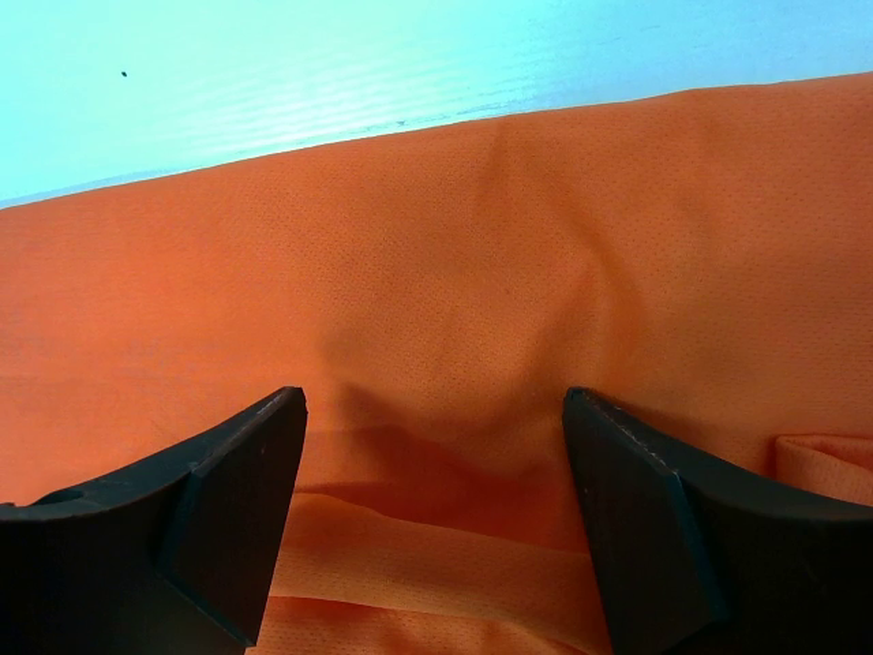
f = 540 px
my fingertips and the orange cloth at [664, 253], less than 90mm apart? (Y/N)
Y
